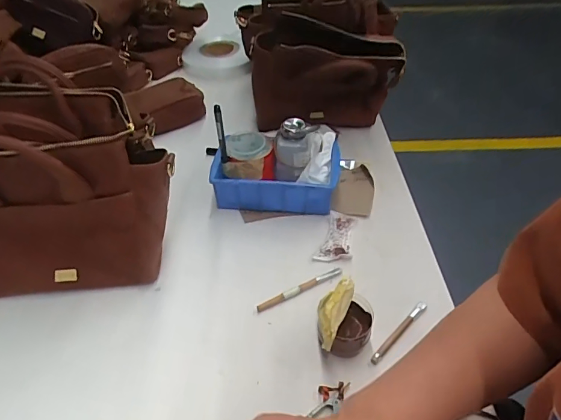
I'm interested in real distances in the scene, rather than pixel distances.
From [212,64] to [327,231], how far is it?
0.703 m

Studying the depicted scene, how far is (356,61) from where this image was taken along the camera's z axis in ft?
2.440

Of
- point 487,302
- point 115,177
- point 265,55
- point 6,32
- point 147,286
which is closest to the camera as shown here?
point 487,302

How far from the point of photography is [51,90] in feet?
1.904

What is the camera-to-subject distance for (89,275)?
1.860 feet

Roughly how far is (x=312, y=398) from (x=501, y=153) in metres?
2.447

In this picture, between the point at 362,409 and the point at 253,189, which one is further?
the point at 253,189

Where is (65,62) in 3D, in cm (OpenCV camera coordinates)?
(-47.5, -32.6, 94.4)

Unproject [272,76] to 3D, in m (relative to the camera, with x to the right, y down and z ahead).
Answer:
(-0.015, -0.242, 0.776)

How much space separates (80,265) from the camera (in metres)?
0.555

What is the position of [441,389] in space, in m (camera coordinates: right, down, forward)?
(0.116, 0.129, 0.312)

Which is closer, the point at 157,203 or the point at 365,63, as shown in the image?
the point at 157,203

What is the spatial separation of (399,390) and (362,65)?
23.02 inches

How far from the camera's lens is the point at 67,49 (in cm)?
93.0

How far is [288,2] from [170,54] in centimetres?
36.2

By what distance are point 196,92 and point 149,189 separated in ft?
1.451

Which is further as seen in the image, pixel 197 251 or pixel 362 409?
pixel 197 251

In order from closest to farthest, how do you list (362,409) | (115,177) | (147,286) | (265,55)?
1. (362,409)
2. (115,177)
3. (147,286)
4. (265,55)

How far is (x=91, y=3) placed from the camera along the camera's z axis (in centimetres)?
100.4

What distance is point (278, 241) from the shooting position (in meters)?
0.649

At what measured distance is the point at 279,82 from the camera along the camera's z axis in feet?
2.585

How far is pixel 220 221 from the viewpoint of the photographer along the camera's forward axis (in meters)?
0.687

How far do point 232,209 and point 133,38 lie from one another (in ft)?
2.103
